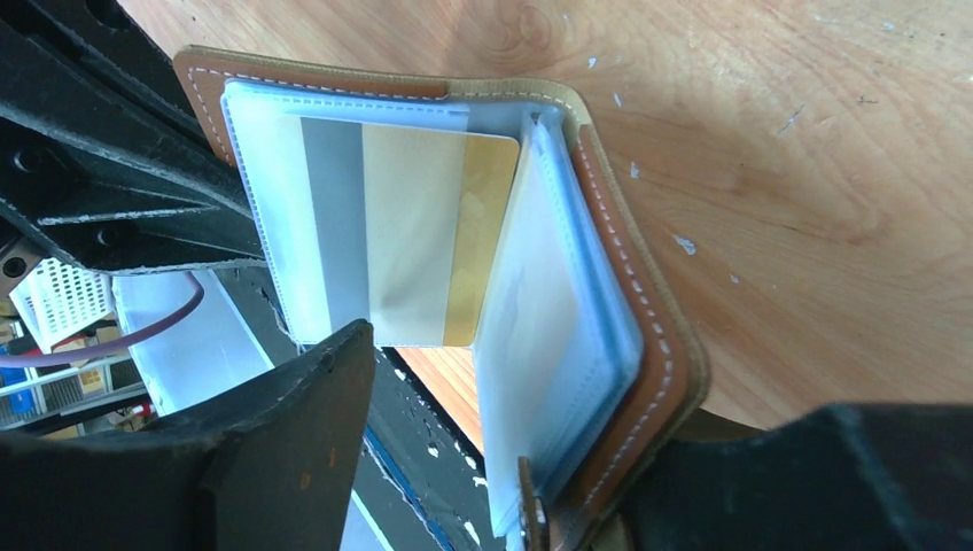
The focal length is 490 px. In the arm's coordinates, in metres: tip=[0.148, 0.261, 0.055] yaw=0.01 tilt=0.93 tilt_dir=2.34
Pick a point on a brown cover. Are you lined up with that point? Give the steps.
Brown cover: pixel (667, 393)
Going straight down, the gripper lands at: (480, 324)
Error right in the picture ≈ 0.078 m
Error up in the picture ≈ 0.025 m, after correcting for the viewing angle (in raw pixels, the point is below the landing spot)
Picture right, in the arm's axes = (cos(yaw), sin(yaw)) = (cos(0.01), sin(0.01)) = (1.000, 0.010)
Picture up, in the arm's axes = (-sin(yaw), cos(yaw)) = (-0.010, 1.000)
Move = error right · picture right + error up · picture up = 0.078 · (1.000, 0.010) + 0.025 · (-0.010, 1.000) = (0.078, 0.026) m
New position = tip + move = (0.148, 0.261) + (0.078, 0.026) = (0.226, 0.287) m
Distance to move = √(0.078² + 0.026²) = 0.082 m
Lined up (within 0.02 m)? 0.082 ≥ 0.02, so no
